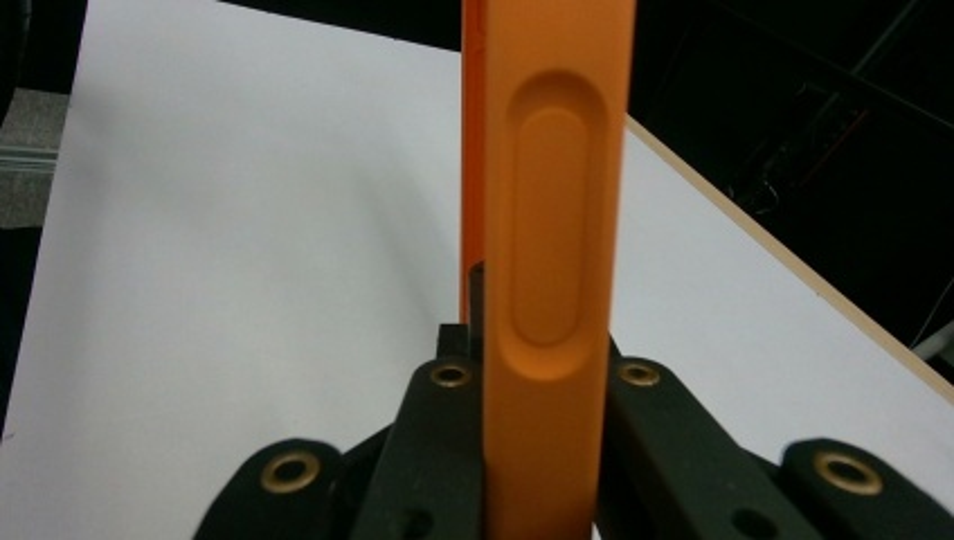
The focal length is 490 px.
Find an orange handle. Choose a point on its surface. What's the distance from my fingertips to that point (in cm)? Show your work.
Where the fingertips would meet: pixel (514, 297), depth ~ 11.2 cm
Orange handle: pixel (559, 39), depth ~ 4.2 cm
Forward = object depth - fingertip depth = 4.2 - 11.2 = -7.0 cm
Right of the fingertips ~ -0.2 cm
Down from the fingertips ~ -2.7 cm
Straight-line distance = sqrt(forward**2 + right**2 + down**2) = sqrt((-7.0)**2 + (-0.2)**2 + (-2.7)**2) = 7.5 cm
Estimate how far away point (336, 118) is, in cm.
35.2
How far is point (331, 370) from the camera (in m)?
0.20
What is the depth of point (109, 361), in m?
0.17
